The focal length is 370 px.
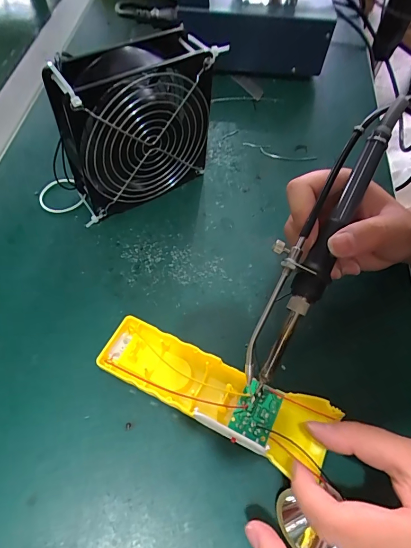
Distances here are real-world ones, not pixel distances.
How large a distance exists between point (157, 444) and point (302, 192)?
0.192 metres

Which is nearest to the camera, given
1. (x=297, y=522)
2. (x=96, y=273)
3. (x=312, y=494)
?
(x=312, y=494)

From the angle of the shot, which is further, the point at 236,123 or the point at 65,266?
the point at 236,123

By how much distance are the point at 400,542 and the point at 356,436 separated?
0.059m

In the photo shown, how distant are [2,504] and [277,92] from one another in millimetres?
464

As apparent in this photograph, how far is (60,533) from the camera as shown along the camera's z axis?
221 mm

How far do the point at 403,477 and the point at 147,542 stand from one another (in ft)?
0.494

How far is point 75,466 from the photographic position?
24.0 cm

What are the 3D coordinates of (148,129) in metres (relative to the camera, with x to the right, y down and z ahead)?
(-0.045, -0.113, 0.292)

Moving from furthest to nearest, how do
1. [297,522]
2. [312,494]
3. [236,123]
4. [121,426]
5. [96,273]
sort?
[236,123] → [96,273] → [121,426] → [297,522] → [312,494]

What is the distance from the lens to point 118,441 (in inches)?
9.82

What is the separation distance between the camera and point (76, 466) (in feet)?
0.788

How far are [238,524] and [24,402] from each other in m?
0.163

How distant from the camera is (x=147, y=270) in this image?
318 mm

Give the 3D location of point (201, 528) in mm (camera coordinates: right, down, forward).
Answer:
(-3, 156, 226)

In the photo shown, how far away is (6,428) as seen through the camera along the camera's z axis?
24.7 cm

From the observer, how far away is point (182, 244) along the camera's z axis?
1.094 feet

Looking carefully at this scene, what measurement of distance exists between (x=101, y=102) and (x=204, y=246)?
0.140 m

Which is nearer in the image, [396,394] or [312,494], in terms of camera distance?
[312,494]

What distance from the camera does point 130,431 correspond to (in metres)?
0.253

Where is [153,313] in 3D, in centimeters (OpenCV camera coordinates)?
(-4.2, 3.1, 29.8)

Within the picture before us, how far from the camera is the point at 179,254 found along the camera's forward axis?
0.328m

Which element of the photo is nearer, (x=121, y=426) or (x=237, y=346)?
(x=121, y=426)
